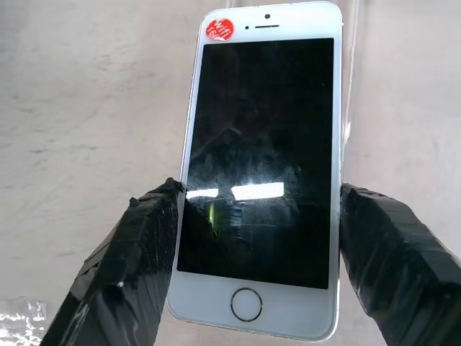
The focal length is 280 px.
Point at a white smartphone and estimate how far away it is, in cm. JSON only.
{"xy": [256, 259], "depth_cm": 9.1}
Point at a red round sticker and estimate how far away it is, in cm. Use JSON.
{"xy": [220, 30], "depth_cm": 11.0}
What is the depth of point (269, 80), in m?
0.103
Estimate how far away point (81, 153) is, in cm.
12.4
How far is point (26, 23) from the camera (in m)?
0.131
